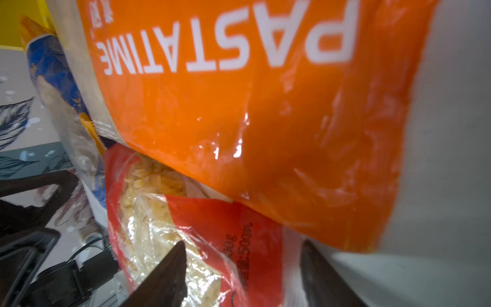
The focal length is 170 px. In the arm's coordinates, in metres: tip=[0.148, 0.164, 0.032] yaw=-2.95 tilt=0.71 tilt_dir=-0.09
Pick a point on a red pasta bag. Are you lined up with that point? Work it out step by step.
Red pasta bag: at (243, 266)
Spot straight below the gripper: (242, 249)
Offset right in the image: about 0.007 m
Offset up in the image: about 0.002 m
Image right, in the arm's axes = (cos(yaw), sin(yaw)) = (cos(-2.95), sin(-2.95)) = (-0.982, -0.190)
Image up, in the arm's axes = (-sin(yaw), cos(yaw)) = (0.190, -0.982)
Move = offset right * image right + offset up * image up = 0.007 * (-0.982, -0.190) + 0.002 * (0.190, -0.982) = (-0.006, -0.003) m
Target = tip + move = (0.148, 0.164) + (-0.006, -0.003) = (0.142, 0.161) m
Length of the move = sqrt((-0.006)^2 + (-0.003)^2) = 0.007 m
Lined up (within 0.02 m)? 0.007 < 0.02, so yes
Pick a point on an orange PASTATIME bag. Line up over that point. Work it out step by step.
Orange PASTATIME bag: at (259, 94)
Spot straight below the gripper: (242, 249)
Offset right in the image: about 0.014 m
Offset up in the image: about 0.076 m
Image right, in the arm's axes = (cos(yaw), sin(yaw)) = (cos(-2.95), sin(-2.95)) = (-0.982, -0.190)
Image up, in the arm's axes = (-sin(yaw), cos(yaw)) = (0.190, -0.982)
Move = offset right * image right + offset up * image up = 0.014 * (-0.982, -0.190) + 0.076 * (0.190, -0.982) = (0.001, -0.077) m
Target = tip + move = (0.148, 0.164) + (0.001, -0.077) = (0.149, 0.087) m
Length of the move = sqrt(0.001^2 + (-0.077)^2) = 0.077 m
Lined up to begin with (within 0.02 m)? 0.077 >= 0.02, so no
